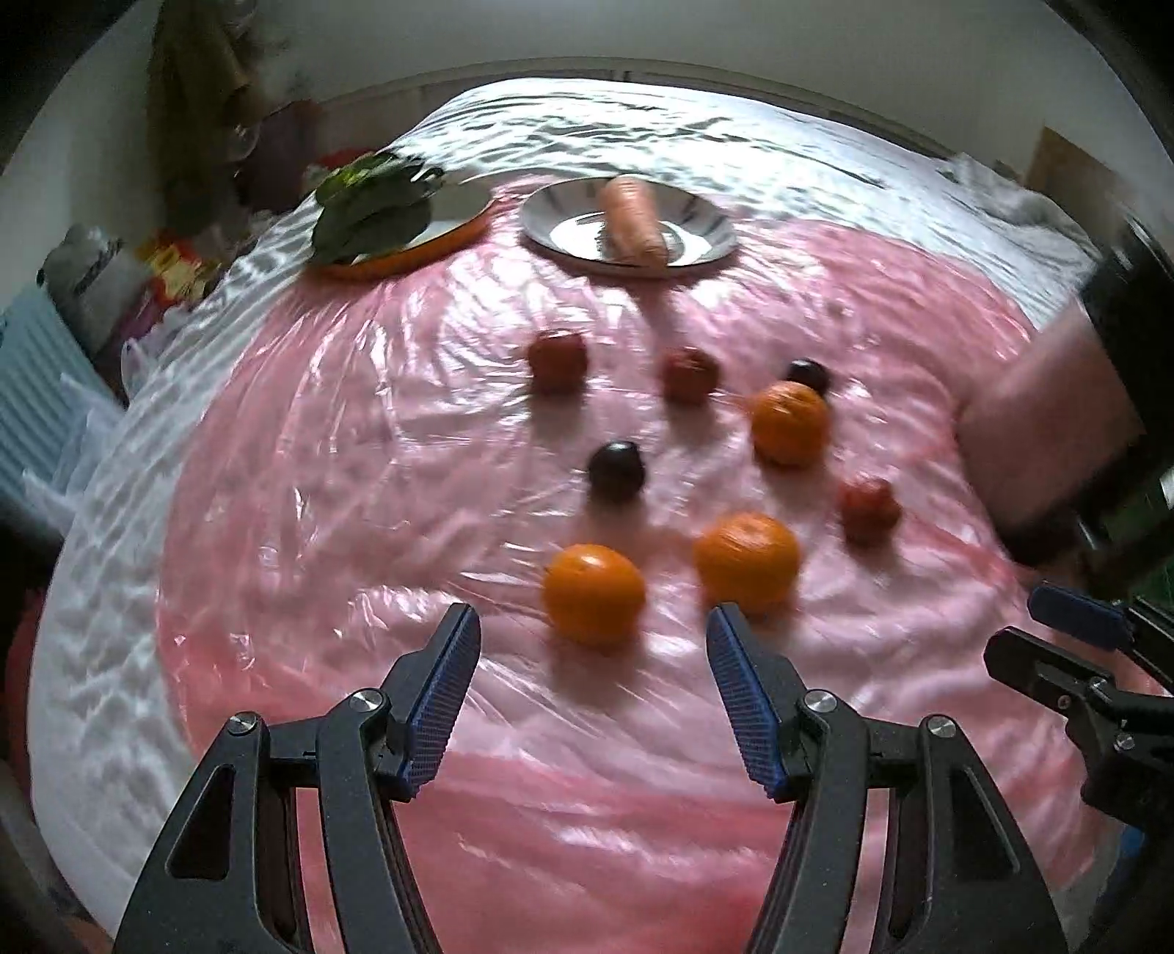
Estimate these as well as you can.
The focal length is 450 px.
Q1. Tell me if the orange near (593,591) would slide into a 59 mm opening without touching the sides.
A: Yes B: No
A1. A

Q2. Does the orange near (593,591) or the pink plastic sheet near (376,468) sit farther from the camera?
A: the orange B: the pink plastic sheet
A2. B

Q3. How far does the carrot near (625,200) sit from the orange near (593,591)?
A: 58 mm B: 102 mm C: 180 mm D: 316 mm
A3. D

